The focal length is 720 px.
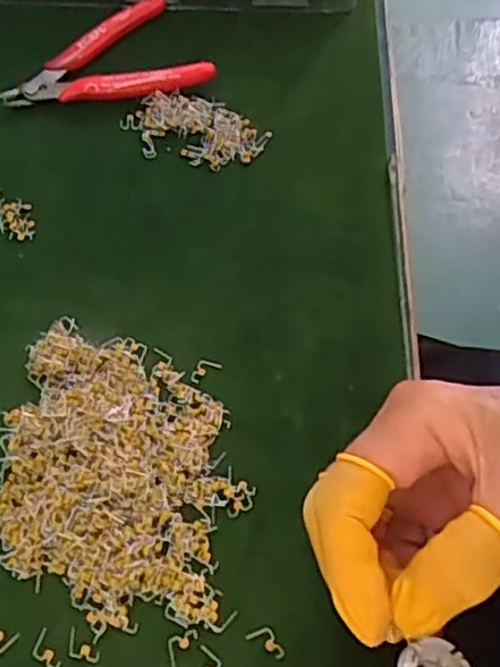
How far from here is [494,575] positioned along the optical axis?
23.4cm

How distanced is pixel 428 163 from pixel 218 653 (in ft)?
3.899

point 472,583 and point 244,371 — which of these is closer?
point 472,583

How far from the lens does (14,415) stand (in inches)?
12.72

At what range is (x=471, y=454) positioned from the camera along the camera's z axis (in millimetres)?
241

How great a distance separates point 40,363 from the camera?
33.2 cm

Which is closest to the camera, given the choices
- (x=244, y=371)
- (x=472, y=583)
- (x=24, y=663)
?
(x=472, y=583)

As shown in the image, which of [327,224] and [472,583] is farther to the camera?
[327,224]

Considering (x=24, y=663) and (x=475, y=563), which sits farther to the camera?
(x=24, y=663)

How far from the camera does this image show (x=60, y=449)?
30.6 centimetres

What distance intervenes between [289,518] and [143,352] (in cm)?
10.1

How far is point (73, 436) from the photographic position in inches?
12.05

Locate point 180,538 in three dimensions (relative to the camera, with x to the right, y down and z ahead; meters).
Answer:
(-0.030, 0.085, 0.304)

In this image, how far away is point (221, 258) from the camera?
37.5 cm

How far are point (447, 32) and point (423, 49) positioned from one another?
6.0cm

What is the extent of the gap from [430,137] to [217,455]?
3.851 feet

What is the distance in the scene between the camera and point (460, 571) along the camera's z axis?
23.5 centimetres

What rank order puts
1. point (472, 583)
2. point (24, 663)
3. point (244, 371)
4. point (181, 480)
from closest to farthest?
point (472, 583) < point (24, 663) < point (181, 480) < point (244, 371)

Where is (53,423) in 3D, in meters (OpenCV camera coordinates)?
(-0.085, 0.039, 0.307)

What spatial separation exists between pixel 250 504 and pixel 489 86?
4.268 feet

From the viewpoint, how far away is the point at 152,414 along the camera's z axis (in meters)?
0.327

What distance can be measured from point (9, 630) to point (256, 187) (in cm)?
24.6

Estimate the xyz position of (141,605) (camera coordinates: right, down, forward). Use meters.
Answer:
(-0.044, 0.108, 0.293)
